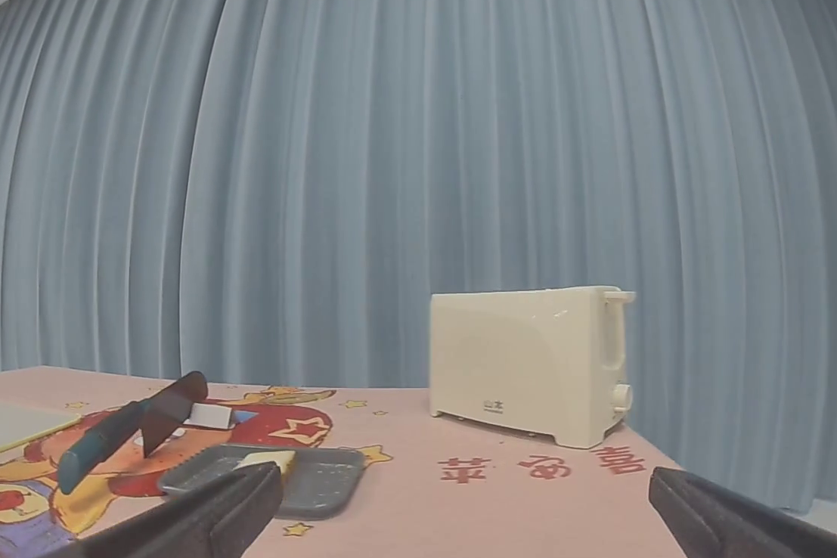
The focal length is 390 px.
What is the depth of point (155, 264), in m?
1.134
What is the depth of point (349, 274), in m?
1.150
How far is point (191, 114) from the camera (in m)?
1.166
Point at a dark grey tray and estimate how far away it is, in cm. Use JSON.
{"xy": [320, 486], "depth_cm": 28.8}
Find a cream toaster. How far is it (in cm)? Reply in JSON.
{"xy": [531, 361], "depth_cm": 40.1}
